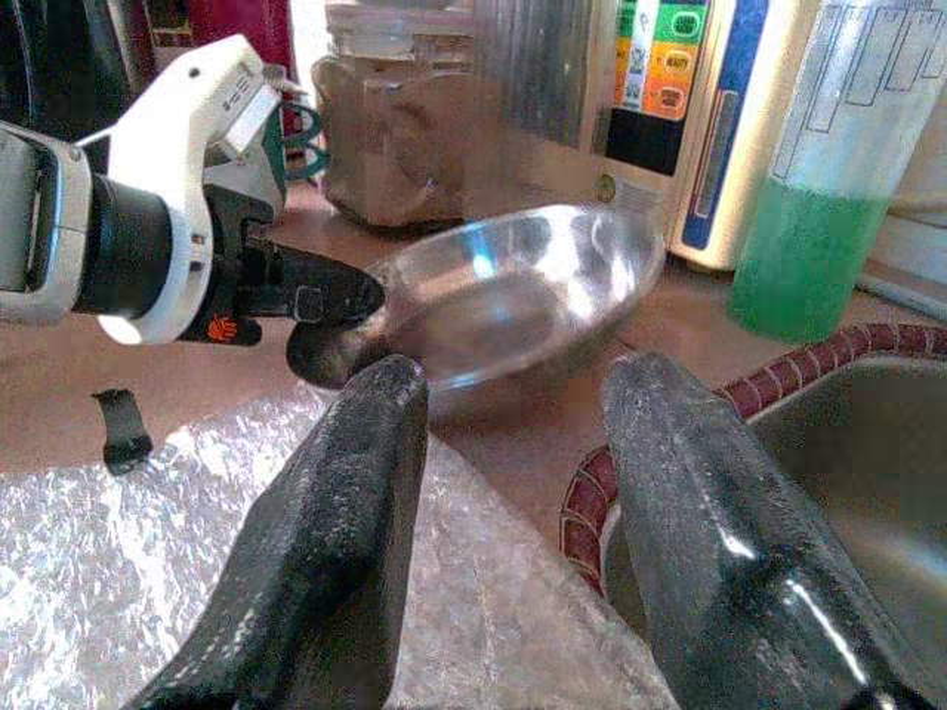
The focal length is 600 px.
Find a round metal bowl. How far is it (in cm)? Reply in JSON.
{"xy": [500, 299], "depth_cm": 32.8}
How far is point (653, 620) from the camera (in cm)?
7.8
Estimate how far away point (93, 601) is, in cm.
15.2
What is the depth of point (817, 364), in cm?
31.8
